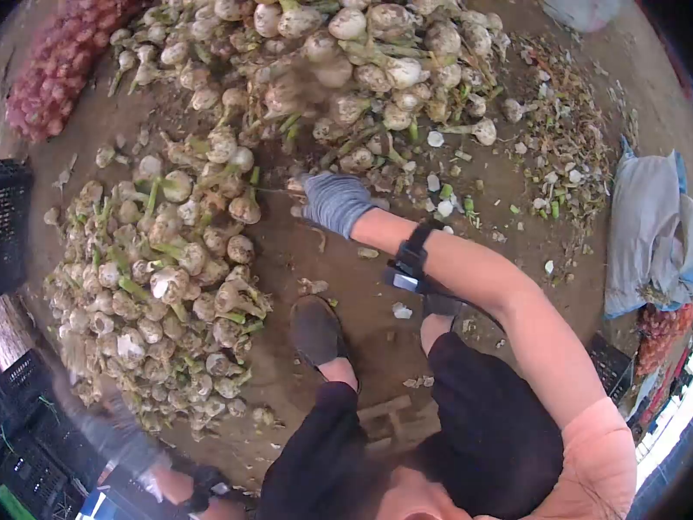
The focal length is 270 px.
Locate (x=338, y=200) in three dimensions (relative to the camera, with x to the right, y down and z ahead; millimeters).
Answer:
(-10, -80, 352)

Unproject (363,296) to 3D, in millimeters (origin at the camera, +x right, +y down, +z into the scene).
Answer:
(34, 73, 527)

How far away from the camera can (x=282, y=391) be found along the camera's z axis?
1.920 feet

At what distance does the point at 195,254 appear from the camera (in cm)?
39.4

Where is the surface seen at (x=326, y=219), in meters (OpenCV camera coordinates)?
(-0.027, -0.055, 0.362)

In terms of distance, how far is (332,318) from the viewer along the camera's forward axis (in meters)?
0.509

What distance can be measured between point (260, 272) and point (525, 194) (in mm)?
594

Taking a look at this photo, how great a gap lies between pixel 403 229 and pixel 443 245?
6.7 centimetres

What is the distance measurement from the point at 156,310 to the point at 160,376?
0.689 feet

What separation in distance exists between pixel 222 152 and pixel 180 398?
558 millimetres

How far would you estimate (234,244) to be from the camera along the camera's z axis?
44.2cm

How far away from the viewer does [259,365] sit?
56.9 cm

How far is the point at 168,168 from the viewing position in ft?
1.413

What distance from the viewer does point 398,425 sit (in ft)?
1.810

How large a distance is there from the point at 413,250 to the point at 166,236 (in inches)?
15.23

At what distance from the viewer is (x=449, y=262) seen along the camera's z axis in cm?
29.4

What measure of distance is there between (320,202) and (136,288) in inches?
12.86

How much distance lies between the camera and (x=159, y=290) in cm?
33.3
